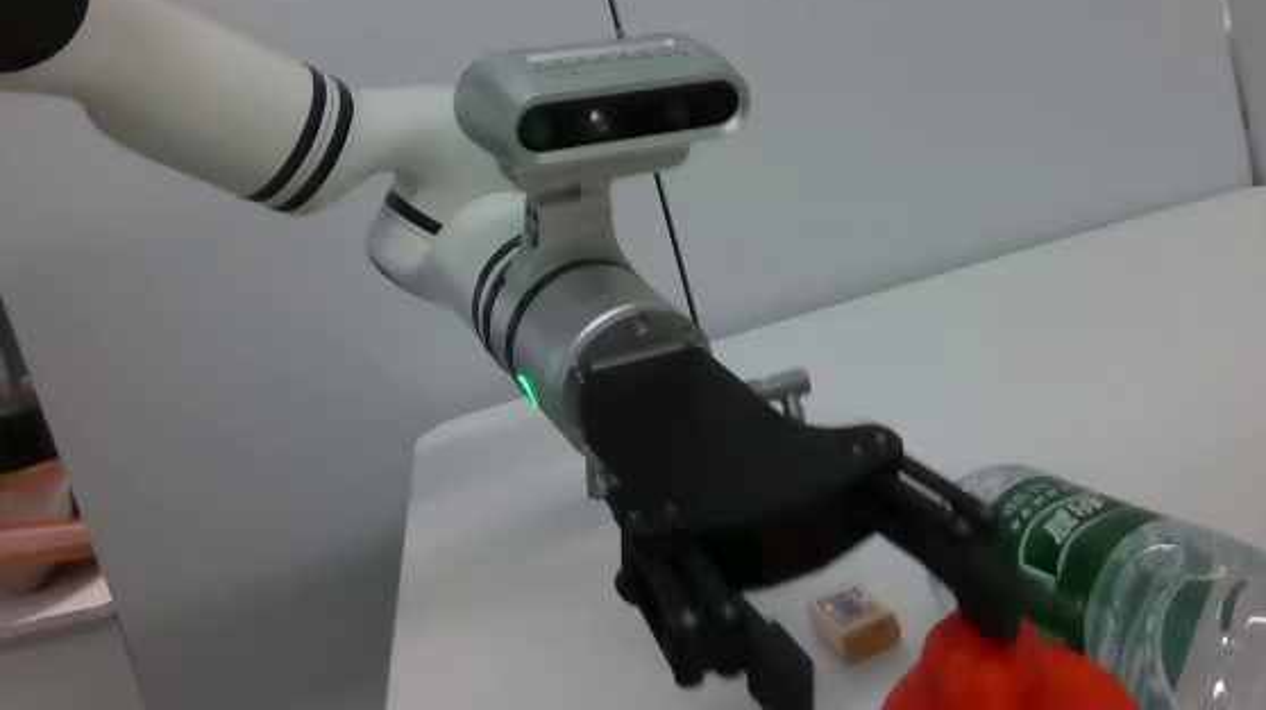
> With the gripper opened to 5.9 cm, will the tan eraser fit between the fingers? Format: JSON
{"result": true}
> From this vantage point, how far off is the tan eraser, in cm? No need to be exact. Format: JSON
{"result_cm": 48}
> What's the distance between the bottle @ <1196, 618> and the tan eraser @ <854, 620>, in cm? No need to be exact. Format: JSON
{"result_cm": 15}
